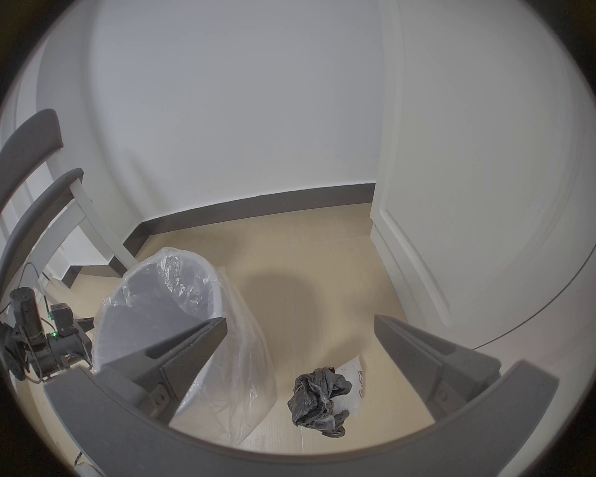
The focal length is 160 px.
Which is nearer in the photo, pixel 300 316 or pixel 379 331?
pixel 379 331

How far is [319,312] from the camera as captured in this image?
0.36 meters

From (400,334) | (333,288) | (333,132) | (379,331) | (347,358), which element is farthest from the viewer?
(333,132)

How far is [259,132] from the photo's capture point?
1.491ft

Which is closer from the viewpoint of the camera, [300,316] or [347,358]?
[347,358]

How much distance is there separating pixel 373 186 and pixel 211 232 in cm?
70.3

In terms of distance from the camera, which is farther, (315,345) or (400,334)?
(315,345)

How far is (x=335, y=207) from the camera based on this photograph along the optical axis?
658mm

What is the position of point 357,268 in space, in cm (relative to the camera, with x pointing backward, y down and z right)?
(-43.6, 8.3, 16.8)

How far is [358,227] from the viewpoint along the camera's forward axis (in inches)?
21.82

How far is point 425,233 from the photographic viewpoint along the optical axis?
0.733ft

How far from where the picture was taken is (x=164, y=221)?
64.8 centimetres

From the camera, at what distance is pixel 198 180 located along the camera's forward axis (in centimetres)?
54.5

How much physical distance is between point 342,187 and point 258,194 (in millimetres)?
335

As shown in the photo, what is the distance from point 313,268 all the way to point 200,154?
551 mm

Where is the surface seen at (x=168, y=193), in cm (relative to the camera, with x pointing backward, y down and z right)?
(-56.2, -19.7, -56.1)

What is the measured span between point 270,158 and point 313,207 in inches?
10.24

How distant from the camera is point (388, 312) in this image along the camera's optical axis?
33.3 cm

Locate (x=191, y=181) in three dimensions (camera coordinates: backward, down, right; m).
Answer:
(-0.544, -0.227, -0.420)

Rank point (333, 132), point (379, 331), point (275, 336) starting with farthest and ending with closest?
point (333, 132) > point (275, 336) > point (379, 331)

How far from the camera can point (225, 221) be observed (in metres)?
0.68

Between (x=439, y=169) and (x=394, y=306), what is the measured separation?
1.037 ft

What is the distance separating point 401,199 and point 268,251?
409mm
